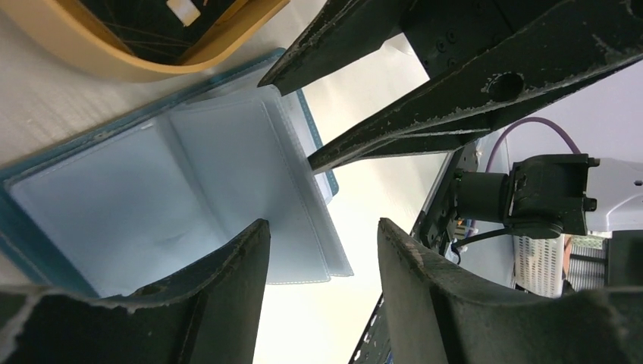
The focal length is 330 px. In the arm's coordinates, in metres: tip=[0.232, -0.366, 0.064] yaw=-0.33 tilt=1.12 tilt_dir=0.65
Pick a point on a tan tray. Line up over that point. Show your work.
Tan tray: pixel (57, 22)
Where the gripper would land: (322, 223)
Error right in the picture ≈ -0.091 m
Error up in the picture ≈ 0.064 m
Picture right, in the arm's axes = (cos(yaw), sin(yaw)) = (cos(-0.33), sin(-0.33)) = (0.946, -0.324)
Picture up, in the arm's axes = (-sin(yaw), cos(yaw)) = (0.324, 0.946)
Move = error right * picture right + error up * picture up = -0.091 * (0.946, -0.324) + 0.064 * (0.324, 0.946) = (-0.065, 0.090) m
Target = tip + move = (0.232, -0.366) + (-0.065, 0.090) = (0.167, -0.276) m
Length of the move = sqrt((-0.065)^2 + 0.090^2) = 0.111 m
Lined up before the move (within 0.02 m)? 0.111 >= 0.02, so no
